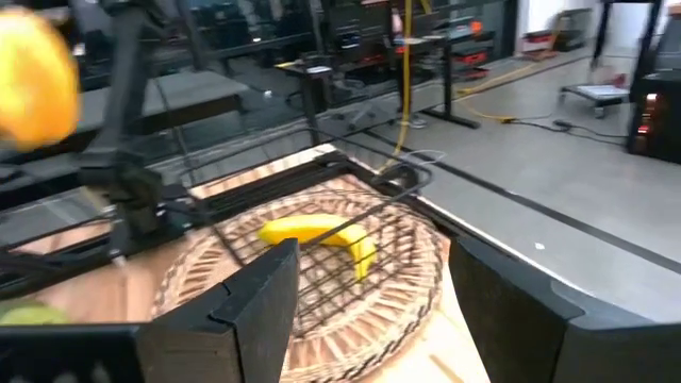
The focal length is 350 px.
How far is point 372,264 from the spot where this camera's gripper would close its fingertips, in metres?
0.332

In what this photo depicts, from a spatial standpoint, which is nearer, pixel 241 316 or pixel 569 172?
pixel 241 316

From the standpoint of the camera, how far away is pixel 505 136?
109.57 inches

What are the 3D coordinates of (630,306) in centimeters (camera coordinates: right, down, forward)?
(107.9, 44.2, 130.6)

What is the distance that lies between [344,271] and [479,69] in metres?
4.493

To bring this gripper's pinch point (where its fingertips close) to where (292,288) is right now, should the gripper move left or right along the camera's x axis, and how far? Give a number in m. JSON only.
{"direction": "left", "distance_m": 0.026}

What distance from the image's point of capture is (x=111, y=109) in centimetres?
48.4

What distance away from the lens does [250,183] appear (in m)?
0.673

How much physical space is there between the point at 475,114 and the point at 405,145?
89.8 cm

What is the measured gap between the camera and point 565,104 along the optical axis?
125.24 inches

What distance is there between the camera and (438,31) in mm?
2560

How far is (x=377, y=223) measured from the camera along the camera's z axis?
511 millimetres

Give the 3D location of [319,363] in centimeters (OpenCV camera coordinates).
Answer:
(-2.7, 16.5, 32.9)

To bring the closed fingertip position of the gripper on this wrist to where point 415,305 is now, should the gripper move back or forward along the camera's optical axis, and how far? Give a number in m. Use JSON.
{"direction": "forward", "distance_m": 0.261}

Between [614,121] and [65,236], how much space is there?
3485mm

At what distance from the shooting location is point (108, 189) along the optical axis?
48.9 cm

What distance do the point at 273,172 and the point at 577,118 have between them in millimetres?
3073

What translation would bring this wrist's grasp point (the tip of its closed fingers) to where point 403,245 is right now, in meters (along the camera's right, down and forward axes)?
(0.063, 0.053, 0.348)

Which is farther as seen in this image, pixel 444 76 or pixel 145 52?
pixel 444 76

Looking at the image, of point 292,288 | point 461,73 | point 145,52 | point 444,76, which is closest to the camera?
point 292,288

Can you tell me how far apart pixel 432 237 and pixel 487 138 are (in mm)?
2585

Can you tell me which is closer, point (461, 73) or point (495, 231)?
point (495, 231)

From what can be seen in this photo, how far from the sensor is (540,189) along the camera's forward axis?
6.801ft

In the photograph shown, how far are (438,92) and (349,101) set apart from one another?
1.078 meters

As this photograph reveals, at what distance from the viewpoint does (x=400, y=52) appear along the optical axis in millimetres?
2402

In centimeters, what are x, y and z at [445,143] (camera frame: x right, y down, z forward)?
(79.9, -39.6, 283.4)

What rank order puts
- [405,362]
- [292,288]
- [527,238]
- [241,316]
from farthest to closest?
1. [527,238]
2. [405,362]
3. [292,288]
4. [241,316]
